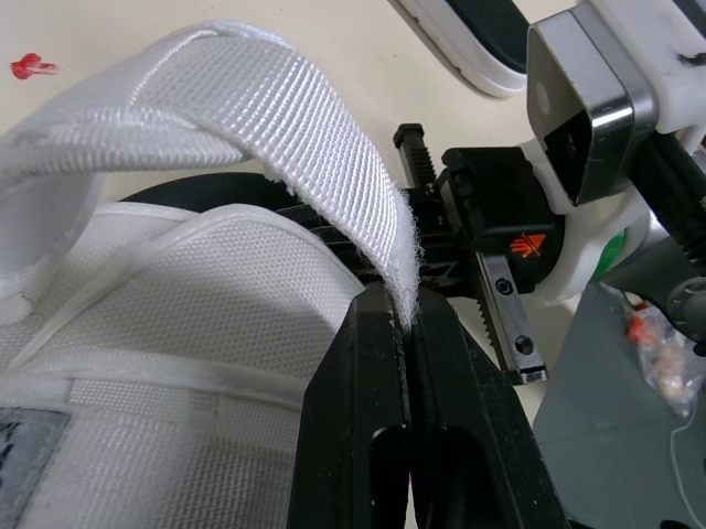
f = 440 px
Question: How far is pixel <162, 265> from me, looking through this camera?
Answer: 10.8cm

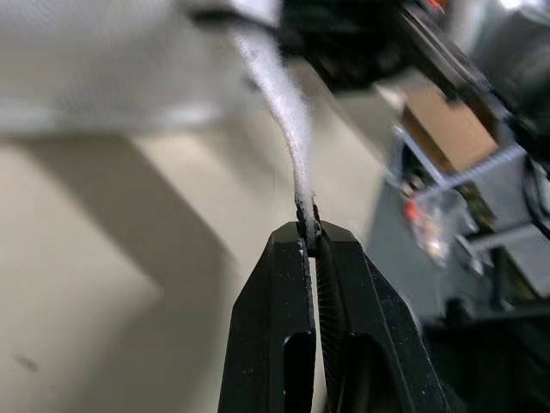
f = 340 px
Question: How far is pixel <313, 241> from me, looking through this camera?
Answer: 8.7cm

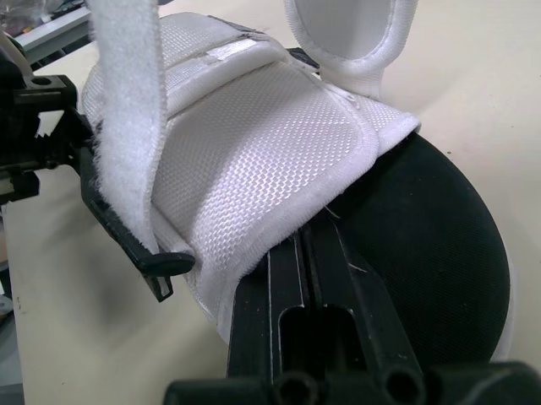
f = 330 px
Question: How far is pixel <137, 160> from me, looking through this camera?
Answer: 7.9cm

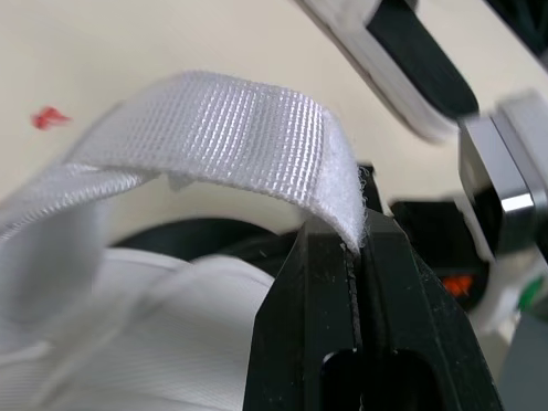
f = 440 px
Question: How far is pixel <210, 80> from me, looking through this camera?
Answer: 8.1cm

